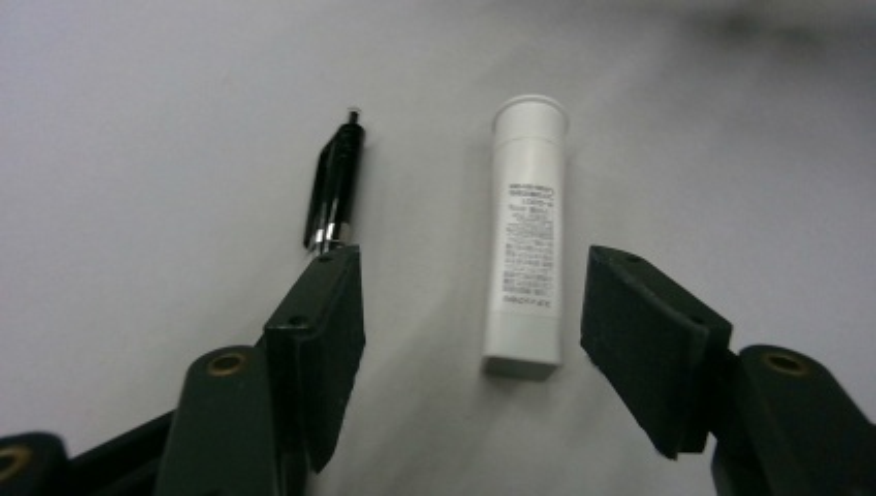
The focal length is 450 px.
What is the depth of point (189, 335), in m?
0.134
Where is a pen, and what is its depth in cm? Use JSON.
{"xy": [329, 211], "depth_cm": 14.6}
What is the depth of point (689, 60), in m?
0.203
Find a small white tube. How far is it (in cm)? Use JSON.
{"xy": [529, 125], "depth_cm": 14.4}
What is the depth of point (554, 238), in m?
0.126
